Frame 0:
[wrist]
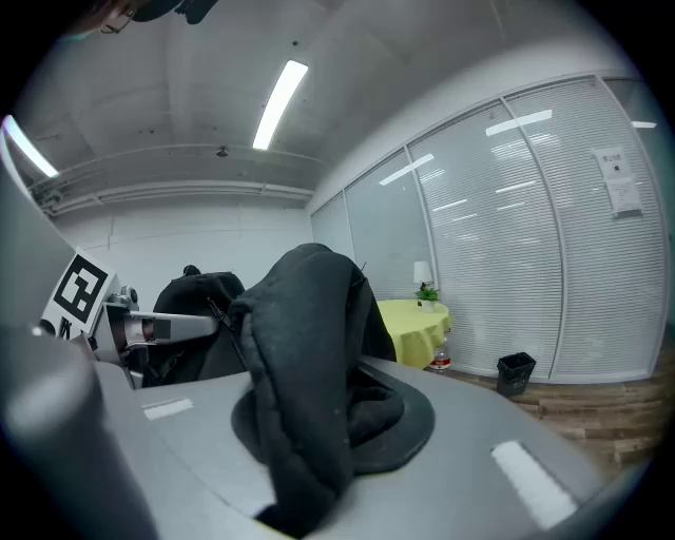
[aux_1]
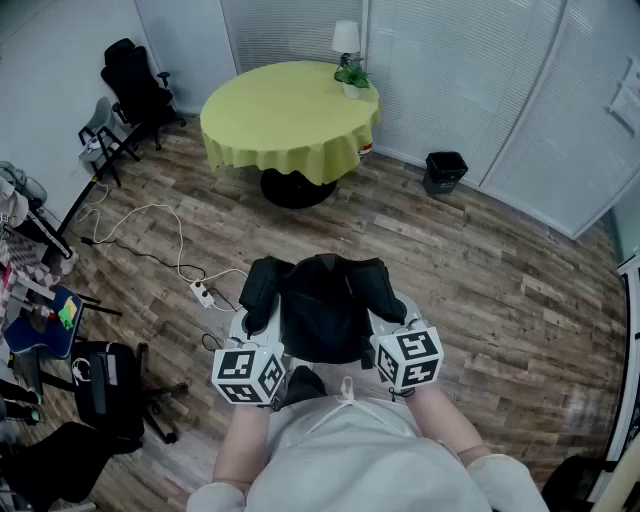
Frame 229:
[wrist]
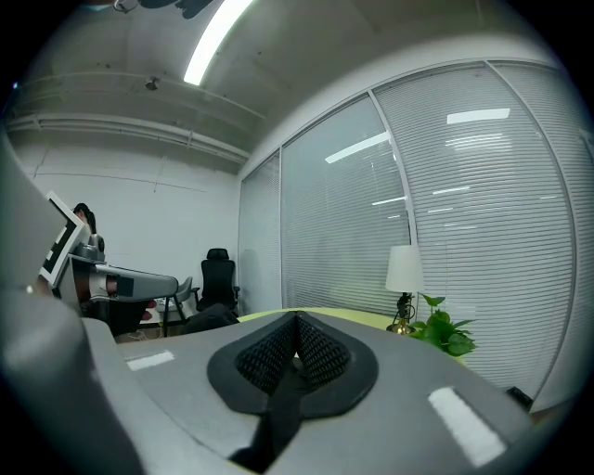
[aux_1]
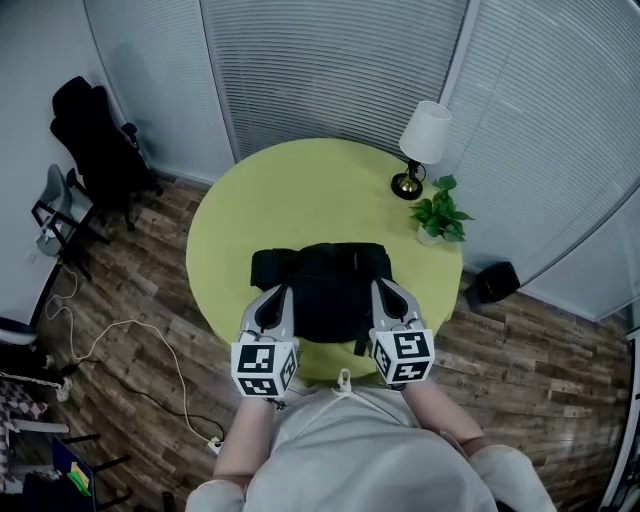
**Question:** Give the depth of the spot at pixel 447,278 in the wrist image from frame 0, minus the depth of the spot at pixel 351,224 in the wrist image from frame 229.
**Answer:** 0.43 m

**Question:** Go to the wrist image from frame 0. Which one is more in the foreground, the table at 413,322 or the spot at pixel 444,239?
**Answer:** the table at 413,322

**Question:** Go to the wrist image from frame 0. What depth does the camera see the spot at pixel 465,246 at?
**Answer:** 1.18 m

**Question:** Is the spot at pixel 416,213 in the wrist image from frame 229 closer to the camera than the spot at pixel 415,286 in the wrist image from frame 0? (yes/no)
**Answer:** yes

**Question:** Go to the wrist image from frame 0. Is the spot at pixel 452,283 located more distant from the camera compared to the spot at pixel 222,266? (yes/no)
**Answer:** no

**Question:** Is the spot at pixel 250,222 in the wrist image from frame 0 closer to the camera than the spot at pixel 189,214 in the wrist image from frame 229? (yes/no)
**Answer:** no

